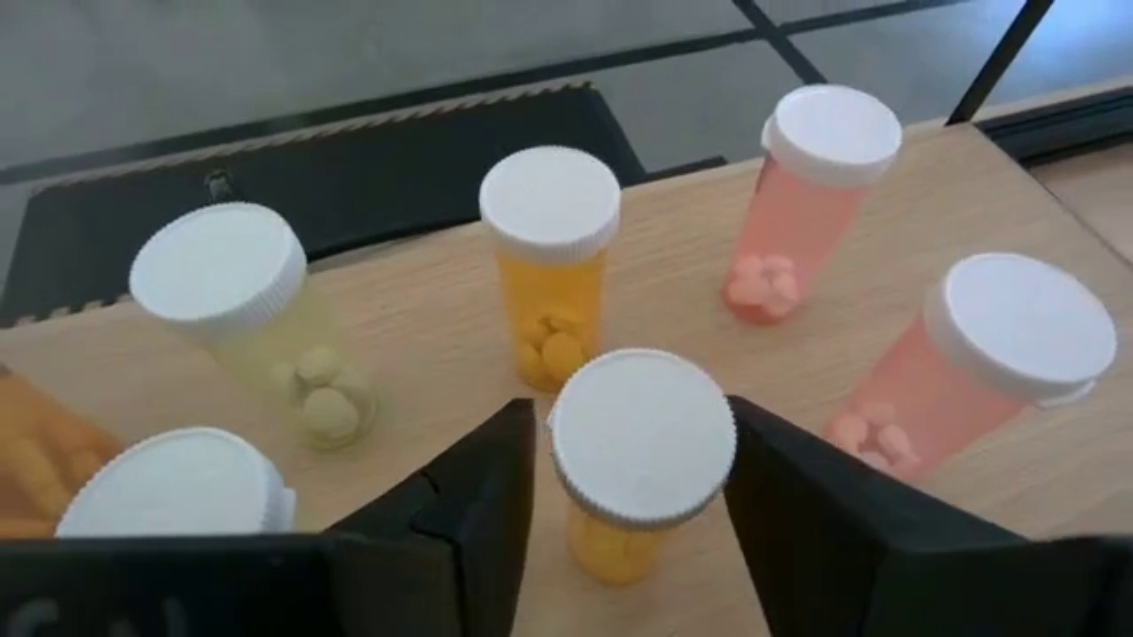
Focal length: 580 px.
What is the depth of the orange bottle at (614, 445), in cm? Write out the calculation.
True span ≈ 2.5 cm
Edge pixels: (558, 395), (694, 516)
Span in pixels = sqrt((694 - 558)^2 + (516 - 395)^2) = 182 px
Distance = focal length * true span / span in pixels = 580 * 2.5 / 182 = 8.0 cm
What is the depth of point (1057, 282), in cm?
9.7
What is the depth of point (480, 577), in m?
0.068
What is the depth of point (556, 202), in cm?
10.7
